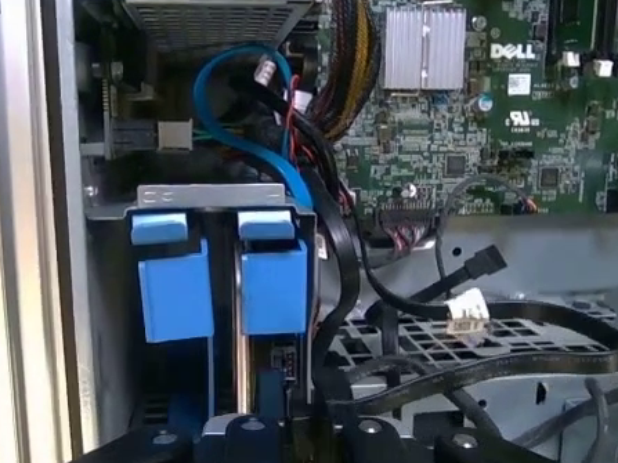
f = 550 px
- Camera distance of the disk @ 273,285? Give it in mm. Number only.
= 169
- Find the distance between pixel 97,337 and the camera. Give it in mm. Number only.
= 172
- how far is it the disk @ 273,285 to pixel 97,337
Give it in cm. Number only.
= 6.0
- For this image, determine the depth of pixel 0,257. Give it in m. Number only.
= 0.297
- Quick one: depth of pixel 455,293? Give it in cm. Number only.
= 33.5
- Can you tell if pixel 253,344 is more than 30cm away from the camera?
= no
